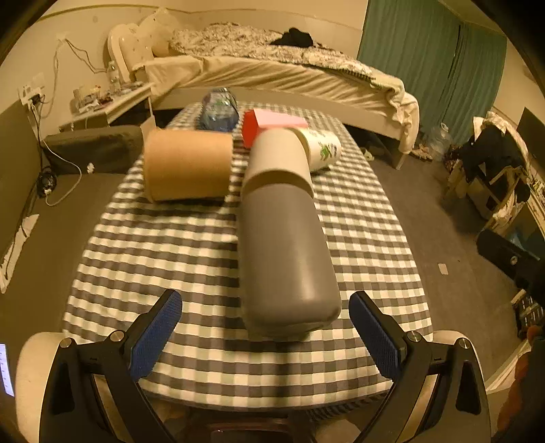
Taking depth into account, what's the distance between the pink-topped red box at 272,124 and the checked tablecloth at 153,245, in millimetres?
around 223 millimetres

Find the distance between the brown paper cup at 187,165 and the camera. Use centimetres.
around 18.0 centimetres

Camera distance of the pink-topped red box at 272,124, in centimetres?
around 27.0 centimetres

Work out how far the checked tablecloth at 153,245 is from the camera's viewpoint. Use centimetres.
around 19.0 centimetres

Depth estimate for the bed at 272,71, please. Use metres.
around 0.930 metres

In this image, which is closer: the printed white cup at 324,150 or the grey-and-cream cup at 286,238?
the grey-and-cream cup

